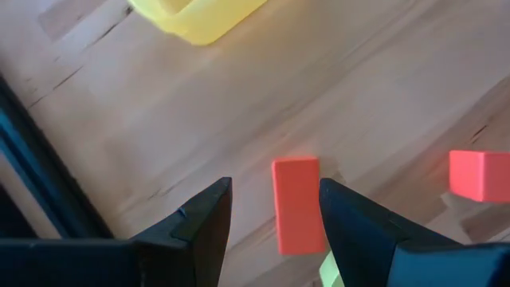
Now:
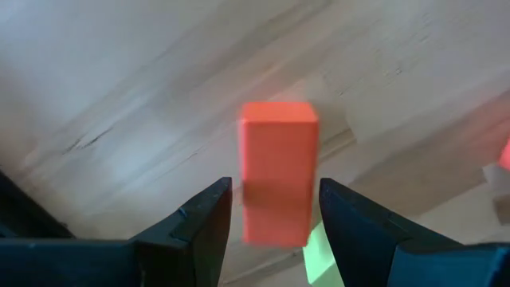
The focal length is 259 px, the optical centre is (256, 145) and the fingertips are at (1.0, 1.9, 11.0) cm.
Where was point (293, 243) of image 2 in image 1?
[313, 252]
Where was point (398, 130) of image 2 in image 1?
[372, 171]
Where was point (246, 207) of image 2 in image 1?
[279, 227]
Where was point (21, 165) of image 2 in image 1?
[116, 210]
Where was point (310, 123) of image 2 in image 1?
[313, 159]
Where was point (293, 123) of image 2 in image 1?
[303, 160]
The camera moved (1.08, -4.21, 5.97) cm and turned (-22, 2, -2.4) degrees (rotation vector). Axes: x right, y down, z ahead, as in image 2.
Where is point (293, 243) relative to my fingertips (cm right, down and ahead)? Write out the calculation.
Same point in image 1: (313, 252)
Lens distortion: small
Corrected for the turn = (313, 252) rotated by (22, -2, 2.4) degrees = (297, 149)
Shift in y = 149 - 243 = -94 px
Pixels from centre = 149 - 145 = 4 px
Depth = (focal length × move down - pixels from centre × move ahead) / shift = (259 × (-4.21) - 4 × 5.97) / (-94) = (-1090.39 - 23.88) / (-94) = -1114.27 / (-94) = 11.9 cm
Right of the camera = (x - centre x) × depth / focal length = (293 - 256) × 11.9 / 259 = 1.7 cm
Down from the camera = (y - centre y) × depth / focal length = (243 - 145) × 11.9 / 259 = 4.5 cm
From the fingertips = (right, down, depth) - fingertips = (1.7, 4.5, 11.9) - (1.0, 1.9, 11.0) = (0.7, 2.6, 0.9) cm
Is that point where the fingertips would close? no
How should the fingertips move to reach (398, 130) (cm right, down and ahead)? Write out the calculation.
Same point in image 1: (372, 171)
Lens distortion: small
Corrected for the turn = (372, 171) rotated by (22, -2, 2.4) degrees = (366, 75)
Shift in y = 75 - 130 = -55 px
Pixels from centre = 75 - 145 = -70 px
Depth = (focal length × move down - pixels from centre × move ahead) / shift = (259 × (-4.21) - (-70) × 5.97) / (-55) = (-1090.39 - (-417.9)) / (-55) = -672.49 / (-55) = 12.2 cm
Right of the camera = (x - centre x) × depth / focal length = (398 - 256) × 12.2 / 259 = 6.7 cm
Down from the camera = (y - centre y) × depth / focal length = (130 - 145) × 12.2 / 259 = -0.7 cm
From the fingertips = (right, down, depth) - fingertips = (6.7, -0.7, 12.2) - (1.0, 1.9, 11.0) = (5.7, -2.6, 1.2) cm
Is that point where the fingertips would close? no
